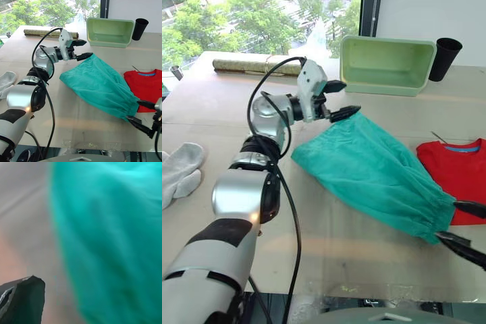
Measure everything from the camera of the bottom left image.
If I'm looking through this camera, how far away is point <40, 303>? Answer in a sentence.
Point <40, 303> is at a depth of 9.7 centimeters.
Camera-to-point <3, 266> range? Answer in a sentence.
Along the camera's viewing axis, point <3, 266> is 22.9 centimeters out.
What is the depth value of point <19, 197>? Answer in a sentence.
The range from the camera to point <19, 197> is 28.0 centimeters.
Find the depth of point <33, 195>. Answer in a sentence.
The camera sees point <33, 195> at a depth of 27.5 centimeters.
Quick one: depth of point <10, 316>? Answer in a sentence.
The depth at point <10, 316> is 6.9 centimeters.
